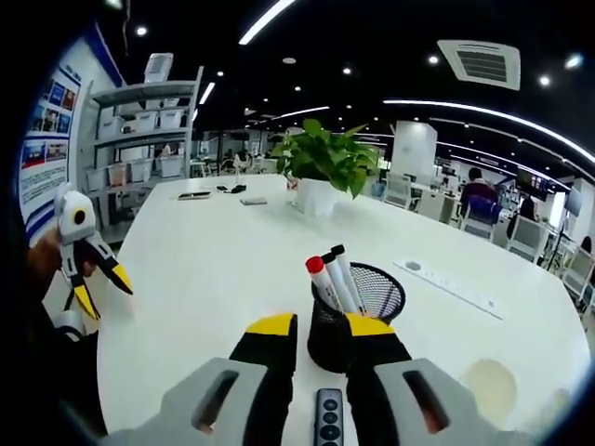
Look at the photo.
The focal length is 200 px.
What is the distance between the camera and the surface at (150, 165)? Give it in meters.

The camera is 1.737m from the surface at (150, 165).

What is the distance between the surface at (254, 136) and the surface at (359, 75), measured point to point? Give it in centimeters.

That's roughly 352.1cm.

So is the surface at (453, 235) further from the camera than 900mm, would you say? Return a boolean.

false

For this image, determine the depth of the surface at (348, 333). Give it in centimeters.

Looks like 8.7cm.

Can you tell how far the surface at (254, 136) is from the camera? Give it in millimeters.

Roughly 5191mm.

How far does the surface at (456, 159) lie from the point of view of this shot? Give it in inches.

178.2in or so.

